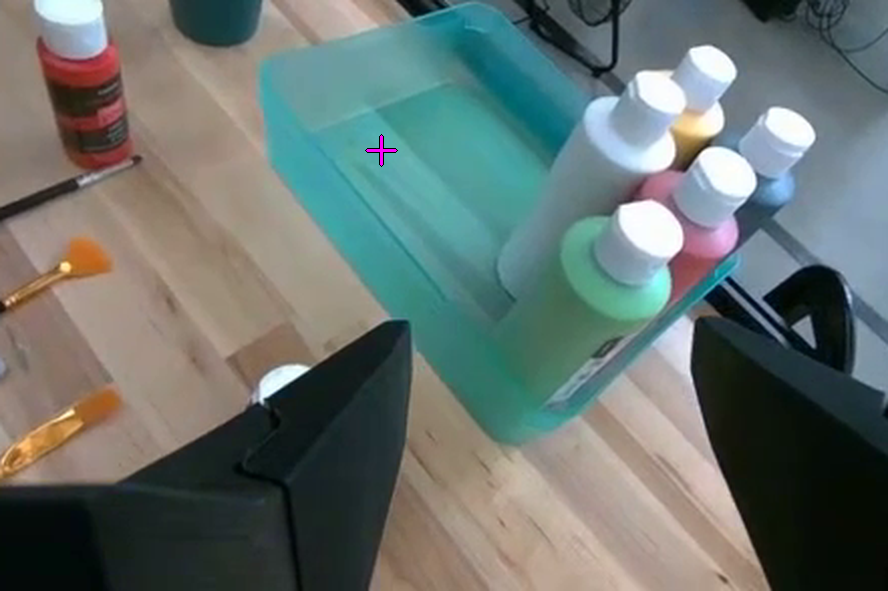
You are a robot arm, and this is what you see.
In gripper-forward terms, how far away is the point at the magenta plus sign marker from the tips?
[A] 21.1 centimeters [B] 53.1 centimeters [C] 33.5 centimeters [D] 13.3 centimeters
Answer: C
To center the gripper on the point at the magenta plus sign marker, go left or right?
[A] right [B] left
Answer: B
